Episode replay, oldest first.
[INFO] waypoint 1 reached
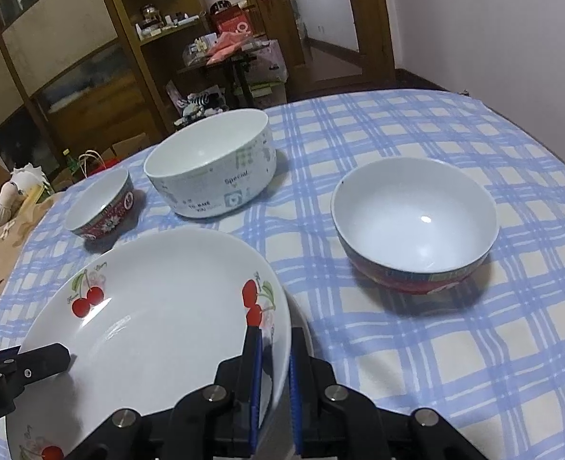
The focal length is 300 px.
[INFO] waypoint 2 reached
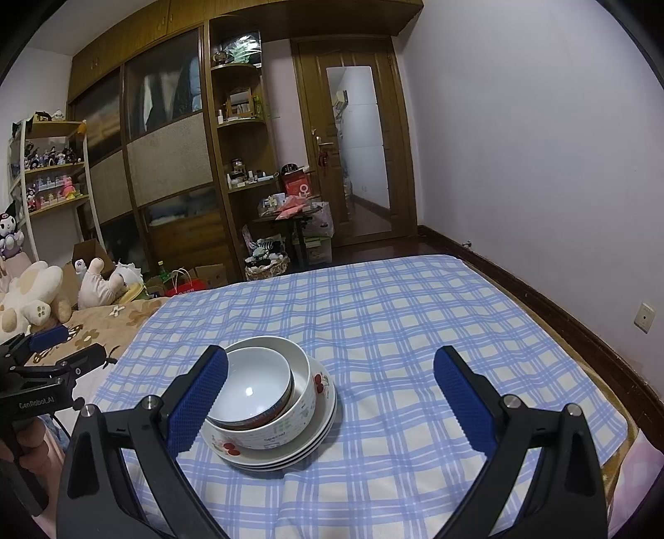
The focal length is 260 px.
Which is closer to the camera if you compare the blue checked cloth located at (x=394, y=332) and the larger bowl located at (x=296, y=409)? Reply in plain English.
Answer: I'd say the larger bowl.
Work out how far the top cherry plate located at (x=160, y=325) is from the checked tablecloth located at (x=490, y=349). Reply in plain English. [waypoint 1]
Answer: 205 mm
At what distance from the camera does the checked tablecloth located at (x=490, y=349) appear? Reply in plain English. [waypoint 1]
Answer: The camera is 132 mm from the checked tablecloth located at (x=490, y=349).
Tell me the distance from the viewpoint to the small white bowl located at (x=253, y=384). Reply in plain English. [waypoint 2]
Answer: Somewhere near 263 mm.
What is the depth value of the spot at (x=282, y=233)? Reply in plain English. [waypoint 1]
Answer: Roughly 237 mm from the viewpoint.
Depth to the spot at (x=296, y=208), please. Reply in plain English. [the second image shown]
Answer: I'd say 1386 mm.
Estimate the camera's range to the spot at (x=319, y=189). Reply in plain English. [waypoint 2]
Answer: It's roughly 2078 mm from the lens.
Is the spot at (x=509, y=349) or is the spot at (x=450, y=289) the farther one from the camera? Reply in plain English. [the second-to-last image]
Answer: It would be the spot at (x=450, y=289).
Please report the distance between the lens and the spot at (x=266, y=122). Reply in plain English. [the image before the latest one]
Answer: Roughly 286 mm.
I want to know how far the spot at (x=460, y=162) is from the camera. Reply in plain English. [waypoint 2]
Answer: The depth is 1465 mm.
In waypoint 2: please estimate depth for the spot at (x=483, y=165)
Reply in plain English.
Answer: Somewhere near 1233 mm.
